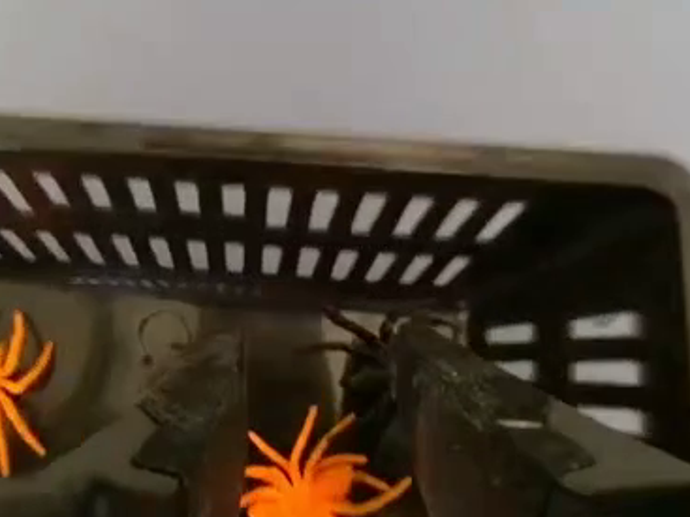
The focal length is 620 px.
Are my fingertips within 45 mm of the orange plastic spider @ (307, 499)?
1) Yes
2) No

1)

